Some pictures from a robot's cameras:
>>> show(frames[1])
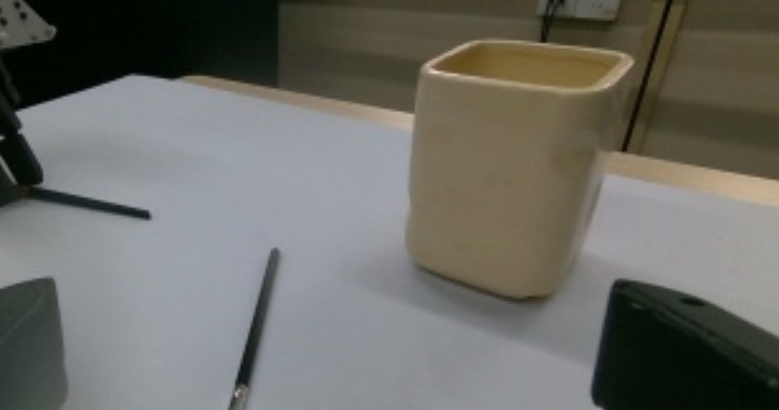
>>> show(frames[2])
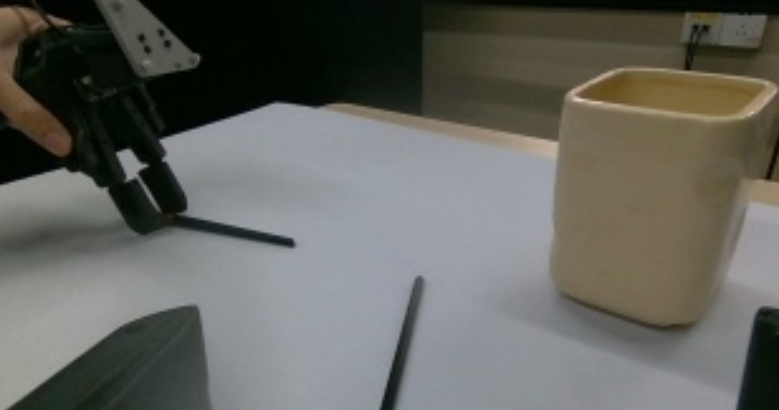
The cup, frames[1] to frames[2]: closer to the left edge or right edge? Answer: right edge
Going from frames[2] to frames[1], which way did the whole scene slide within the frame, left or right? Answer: left
